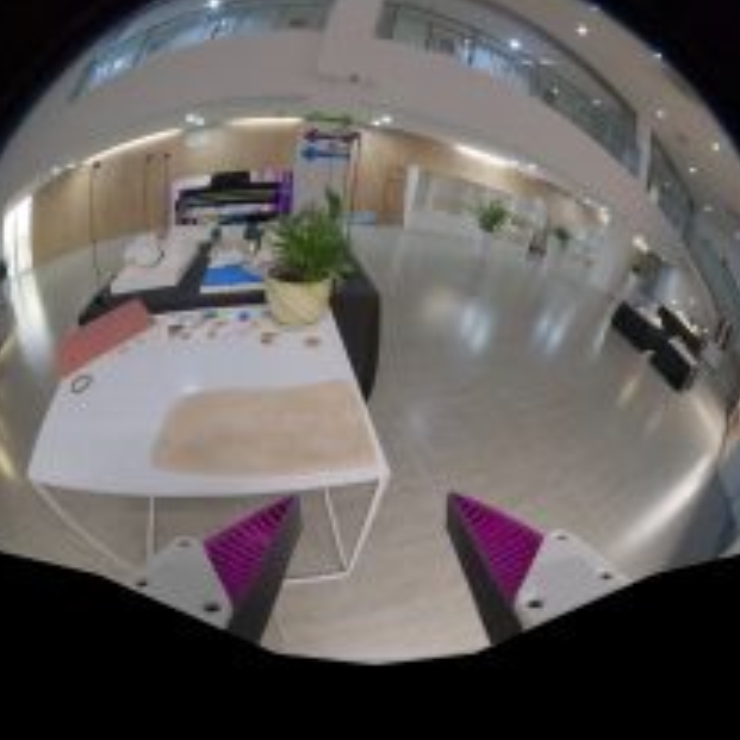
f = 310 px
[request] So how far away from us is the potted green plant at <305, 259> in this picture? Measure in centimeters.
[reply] About 69.1 centimeters
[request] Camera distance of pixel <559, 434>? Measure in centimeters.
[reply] About 185.8 centimeters
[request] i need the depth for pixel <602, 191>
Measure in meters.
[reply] About 3.844 meters
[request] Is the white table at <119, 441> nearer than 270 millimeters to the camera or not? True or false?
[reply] False
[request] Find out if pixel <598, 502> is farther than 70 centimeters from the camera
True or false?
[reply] True
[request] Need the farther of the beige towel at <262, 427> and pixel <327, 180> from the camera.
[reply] Pixel <327, 180>
